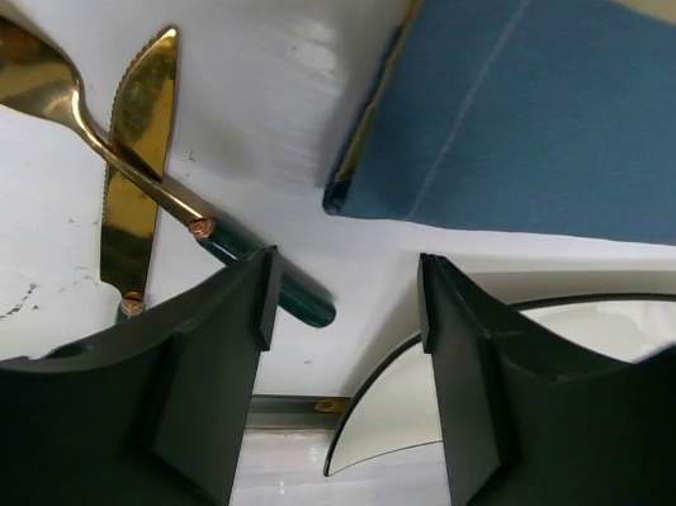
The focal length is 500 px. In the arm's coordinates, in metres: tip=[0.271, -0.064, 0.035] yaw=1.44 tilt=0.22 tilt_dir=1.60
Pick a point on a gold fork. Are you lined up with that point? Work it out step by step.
Gold fork: pixel (12, 67)
Where the gripper would land: (333, 212)
Error right in the image: about -0.070 m
Error up in the image: about 0.060 m
Image right, in the arm's axes = (cos(yaw), sin(yaw)) = (cos(1.44), sin(1.44)) = (0.130, 0.991)
Image up, in the arm's axes = (-sin(yaw), cos(yaw)) = (-0.991, 0.130)
Move = error right * image right + error up * image up = -0.070 * (0.130, 0.991) + 0.060 * (-0.991, 0.130) = (-0.069, -0.062) m
Goal = tip + move = (0.271, -0.064) + (-0.069, -0.062) = (0.202, -0.126) m
Length of the move = sqrt((-0.069)^2 + (-0.062)^2) = 0.093 m
Lined up (within 0.02 m)? 0.093 >= 0.02, so no
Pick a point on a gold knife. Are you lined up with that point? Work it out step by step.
Gold knife: pixel (146, 90)
Where the gripper would land: (333, 212)
Error right in the image: about -0.044 m
Error up in the image: about 0.050 m
Image right, in the arm's axes = (cos(yaw), sin(yaw)) = (cos(1.44), sin(1.44)) = (0.130, 0.991)
Image up, in the arm's axes = (-sin(yaw), cos(yaw)) = (-0.991, 0.130)
Move = error right * image right + error up * image up = -0.044 * (0.130, 0.991) + 0.050 * (-0.991, 0.130) = (-0.055, -0.037) m
Goal = tip + move = (0.271, -0.064) + (-0.055, -0.037) = (0.216, -0.101) m
Length of the move = sqrt((-0.055)^2 + (-0.037)^2) = 0.066 m
Lined up (within 0.02 m)? 0.066 >= 0.02, so no
